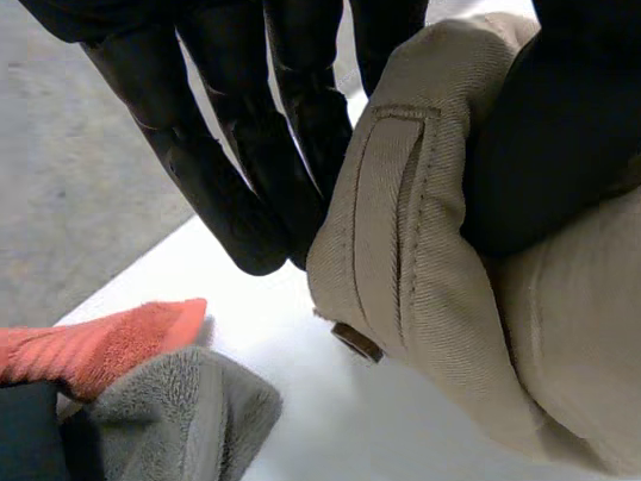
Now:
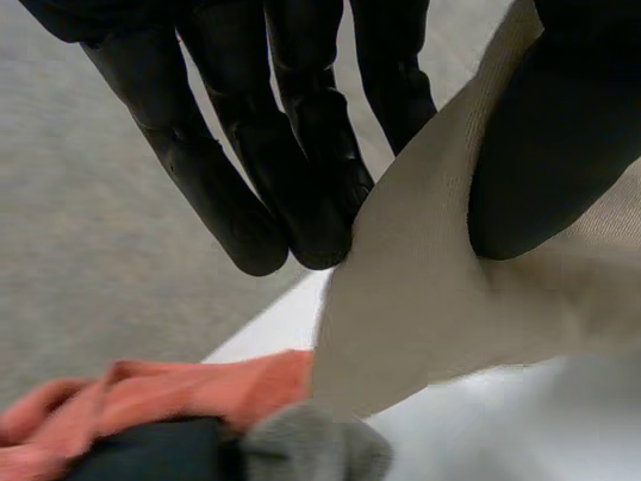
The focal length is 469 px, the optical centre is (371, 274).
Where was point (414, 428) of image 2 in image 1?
[304, 370]
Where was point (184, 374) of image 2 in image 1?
[5, 336]
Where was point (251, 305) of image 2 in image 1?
[103, 268]
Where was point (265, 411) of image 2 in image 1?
[120, 368]
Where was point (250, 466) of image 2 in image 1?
[103, 436]
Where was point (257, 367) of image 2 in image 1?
[110, 320]
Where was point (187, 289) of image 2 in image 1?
[14, 249]
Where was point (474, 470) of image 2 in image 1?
[375, 403]
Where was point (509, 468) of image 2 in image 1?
[412, 395]
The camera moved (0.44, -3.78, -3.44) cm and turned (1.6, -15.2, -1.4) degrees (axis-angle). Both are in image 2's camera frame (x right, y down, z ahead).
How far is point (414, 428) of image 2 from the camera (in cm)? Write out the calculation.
Same point in image 1: (304, 370)
Lens distortion: small
Corrected for the turn = (304, 370) rotated by (-1.6, 15.2, 1.4) degrees = (427, 383)
Parallax in y = 383 - 428 = -45 px
Pixels from centre = 383 - 274 = 109 px
Depth = (focal length · move down - pixels from centre · move ahead) / parallax = (469 · (-3.78) - 109 · (-3.44)) / (-45) = (-1772.82 - (-374.96)) / (-45) = -1397.86 / (-45) = 31.1 cm
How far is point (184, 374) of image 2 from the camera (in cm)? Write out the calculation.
Same point in image 1: (5, 336)
Lens distortion: small
Corrected for the turn = (5, 336) rotated by (-1.6, 15.2, 1.4) degrees = (172, 333)
Parallax in y = 333 - 374 = -41 px
Pixels from centre = 333 - 274 = 59 px
Depth = (focal length · move down - pixels from centre · move ahead) / parallax = (469 · (-3.78) - 59 · (-3.44)) / (-41) = (-1772.82 - (-202.96)) / (-41) = -1569.86 / (-41) = 38.3 cm
